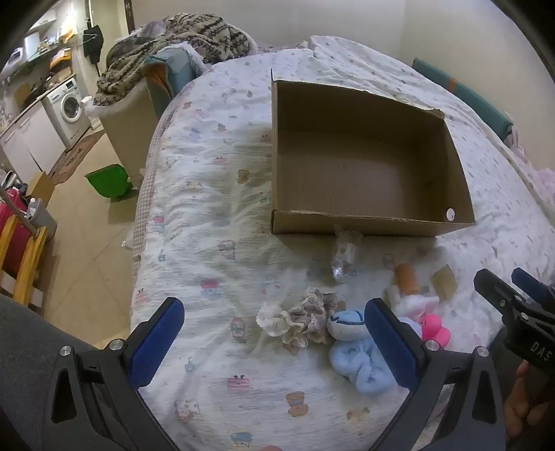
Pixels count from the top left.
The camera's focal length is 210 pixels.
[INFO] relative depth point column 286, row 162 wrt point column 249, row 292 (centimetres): 7.9
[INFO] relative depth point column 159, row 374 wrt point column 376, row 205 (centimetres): -13.3
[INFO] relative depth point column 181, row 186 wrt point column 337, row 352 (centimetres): 11.7
